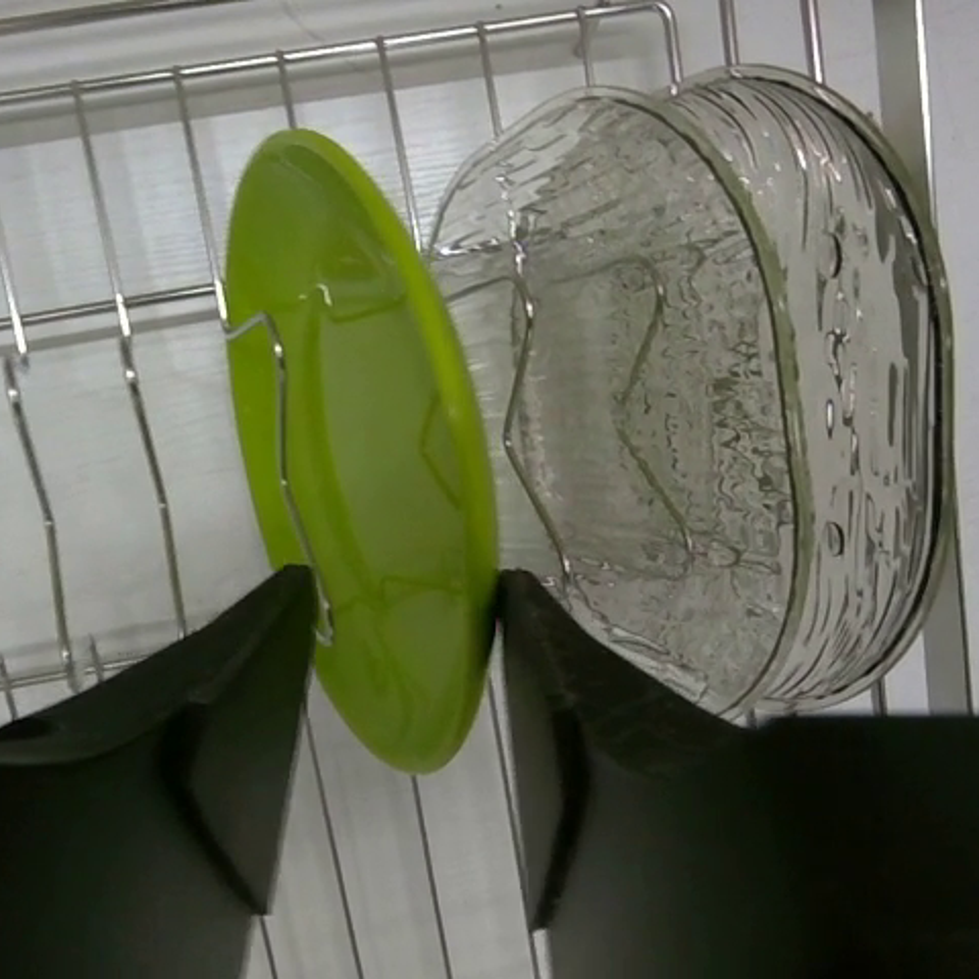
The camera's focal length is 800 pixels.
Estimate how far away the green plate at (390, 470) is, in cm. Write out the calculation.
True span ≈ 12.8 cm
Edge pixels: (297, 130), (451, 754)
Span in the image = √((451 − 297)² + (754 − 130)²) = 643 px
Depth = focal length × true span / span in the image = 800 × 12.8 / 643 = 15.9 cm
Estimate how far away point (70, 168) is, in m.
0.252
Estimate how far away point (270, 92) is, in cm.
25.4
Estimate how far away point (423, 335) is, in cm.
13.1
